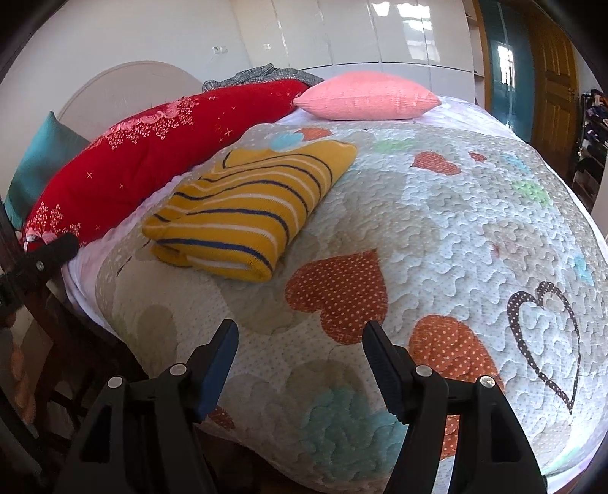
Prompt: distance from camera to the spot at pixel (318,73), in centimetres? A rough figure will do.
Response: ~163cm.

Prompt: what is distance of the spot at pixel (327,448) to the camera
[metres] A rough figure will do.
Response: ~0.12m.

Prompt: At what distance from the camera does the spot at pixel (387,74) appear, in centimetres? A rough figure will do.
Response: ~49cm.

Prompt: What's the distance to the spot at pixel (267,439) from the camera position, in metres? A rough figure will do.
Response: ~0.14m.

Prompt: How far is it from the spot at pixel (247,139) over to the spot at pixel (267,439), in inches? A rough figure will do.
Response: ~27in.

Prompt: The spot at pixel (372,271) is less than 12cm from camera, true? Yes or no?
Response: No.

